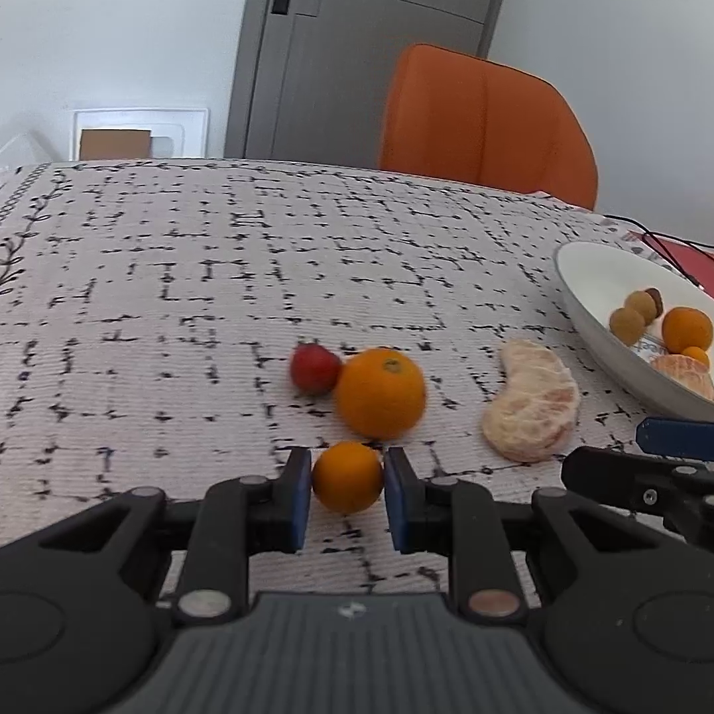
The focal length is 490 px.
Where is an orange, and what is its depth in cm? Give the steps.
Pixel: (379, 395)
Endpoints: (340, 376), (423, 411)
Apparent size = √((423 - 340)² + (411 - 376)²) = 90 px
Physical size ≈ 3.7 cm
Depth = focal length × physical size / apparent size = 490 × 3.7 / 90 = 20.1 cm
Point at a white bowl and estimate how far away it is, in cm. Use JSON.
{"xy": [600, 275], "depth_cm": 35.4}
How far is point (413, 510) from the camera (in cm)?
10.0
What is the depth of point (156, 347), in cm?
21.8
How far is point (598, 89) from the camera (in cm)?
110.4
